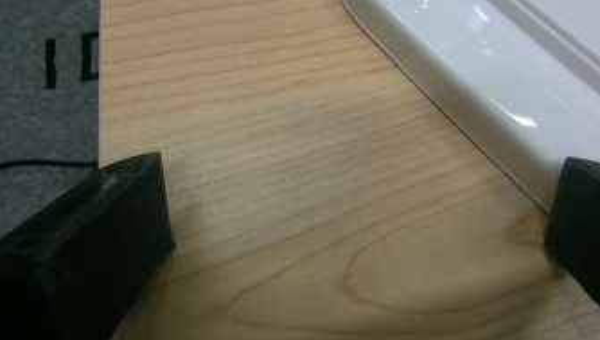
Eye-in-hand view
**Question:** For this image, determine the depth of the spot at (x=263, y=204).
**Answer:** Approximately 10.3 centimeters.

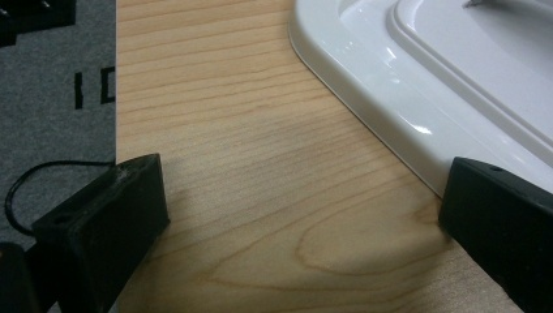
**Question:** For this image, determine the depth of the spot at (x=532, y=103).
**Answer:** Approximately 11.4 centimeters.

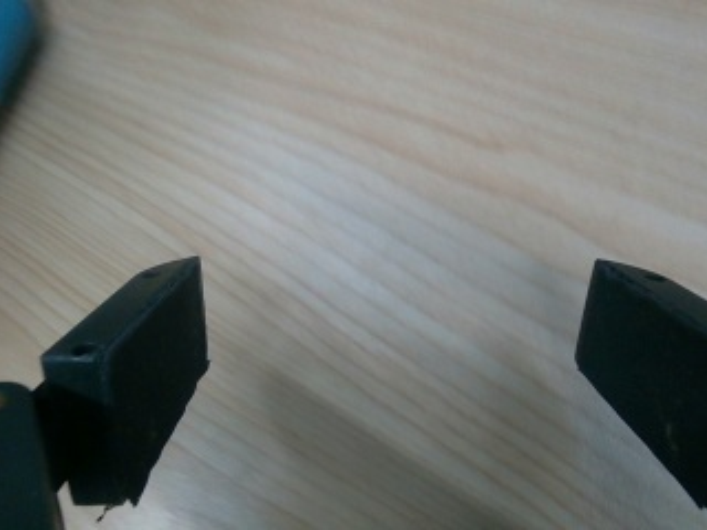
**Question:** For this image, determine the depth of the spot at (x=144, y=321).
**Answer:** Approximately 7.1 centimeters.

